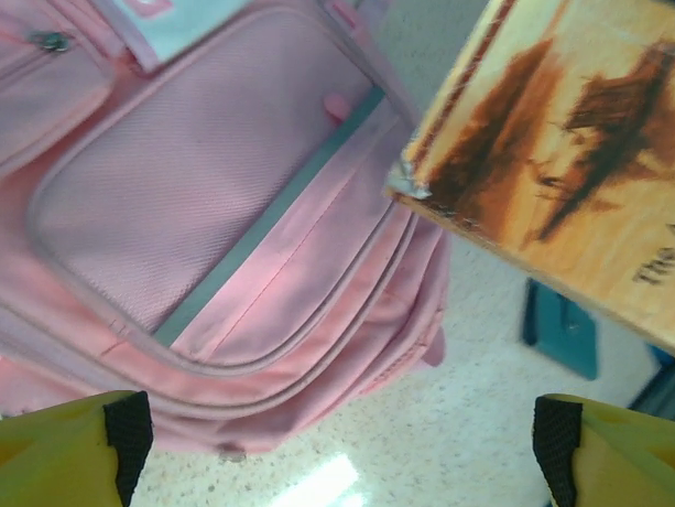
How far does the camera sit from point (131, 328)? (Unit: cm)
19 cm
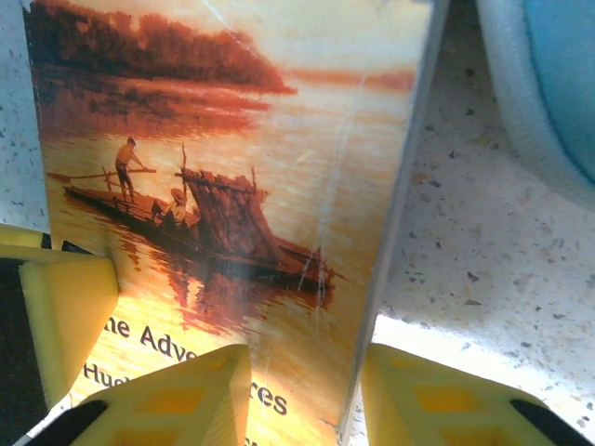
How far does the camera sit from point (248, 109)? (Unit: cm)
8 cm
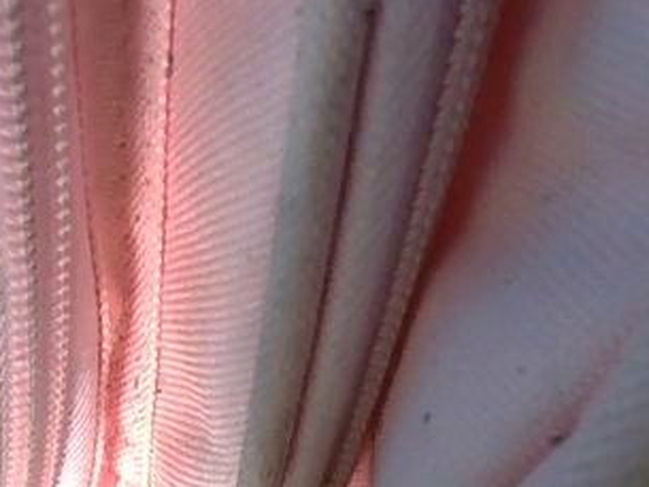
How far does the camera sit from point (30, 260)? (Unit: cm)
9 cm
